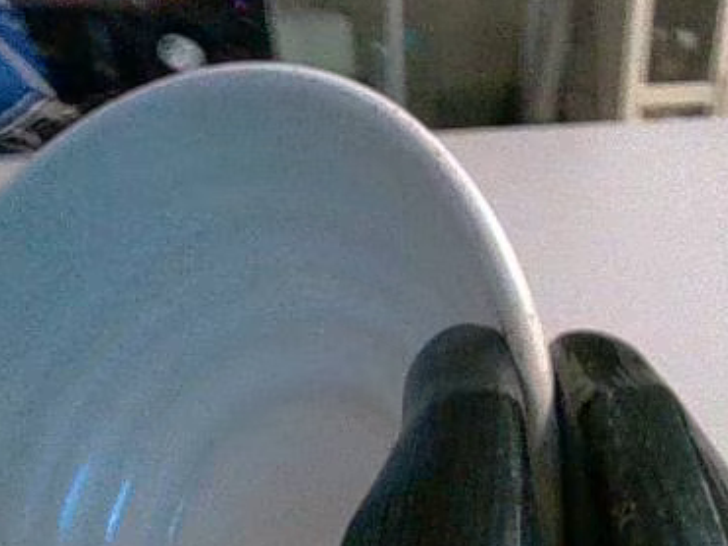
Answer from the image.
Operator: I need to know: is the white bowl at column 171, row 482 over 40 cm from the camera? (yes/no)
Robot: No
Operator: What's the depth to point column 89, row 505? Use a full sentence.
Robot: Point column 89, row 505 sits 16.0 cm from the camera.
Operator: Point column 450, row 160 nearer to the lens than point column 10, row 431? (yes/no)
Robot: Yes
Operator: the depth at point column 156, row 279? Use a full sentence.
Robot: Seen from the camera, point column 156, row 279 lies at a depth of 15.8 cm.
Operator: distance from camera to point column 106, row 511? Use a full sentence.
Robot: The range from the camera to point column 106, row 511 is 16.0 cm.
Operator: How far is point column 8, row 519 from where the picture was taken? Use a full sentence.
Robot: The distance from the camera to point column 8, row 519 comes out to 15.7 cm.
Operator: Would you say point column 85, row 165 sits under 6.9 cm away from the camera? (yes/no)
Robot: No
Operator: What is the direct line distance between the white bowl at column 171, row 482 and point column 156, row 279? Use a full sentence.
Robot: The 3D distance between the white bowl at column 171, row 482 and point column 156, row 279 comes to 4.0 cm.
